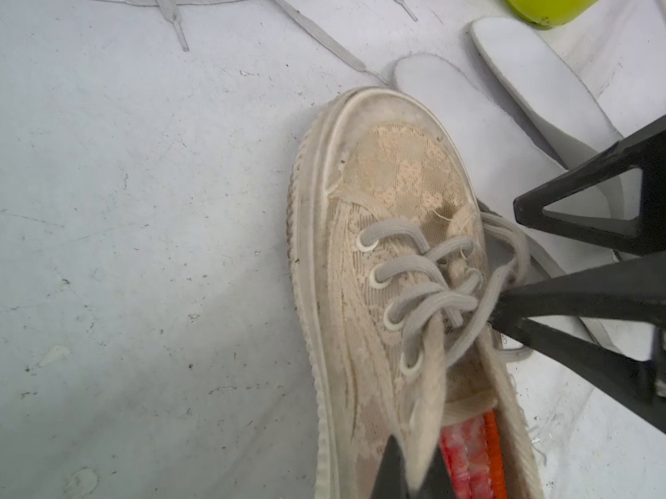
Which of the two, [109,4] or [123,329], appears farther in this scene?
[109,4]

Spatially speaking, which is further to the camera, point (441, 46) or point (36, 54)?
point (441, 46)

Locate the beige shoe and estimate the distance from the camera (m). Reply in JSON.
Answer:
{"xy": [394, 174], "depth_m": 0.159}

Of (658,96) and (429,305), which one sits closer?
(429,305)

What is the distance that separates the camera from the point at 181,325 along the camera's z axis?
166mm

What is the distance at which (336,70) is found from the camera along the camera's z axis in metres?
0.229

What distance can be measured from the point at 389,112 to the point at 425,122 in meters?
0.021

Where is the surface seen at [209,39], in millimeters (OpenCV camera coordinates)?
(-68, -114, 219)

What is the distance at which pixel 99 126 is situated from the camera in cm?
19.0

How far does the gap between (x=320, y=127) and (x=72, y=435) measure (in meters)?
0.148

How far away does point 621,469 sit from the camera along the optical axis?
17.3 cm

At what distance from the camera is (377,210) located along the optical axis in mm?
145

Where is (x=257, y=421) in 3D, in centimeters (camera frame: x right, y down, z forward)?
(-3.1, 7.0, 15.8)

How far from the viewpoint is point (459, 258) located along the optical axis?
0.448 ft

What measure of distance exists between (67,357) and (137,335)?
2.3 centimetres

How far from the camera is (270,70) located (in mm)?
219

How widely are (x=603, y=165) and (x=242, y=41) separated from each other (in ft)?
0.691

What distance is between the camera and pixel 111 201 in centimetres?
17.9
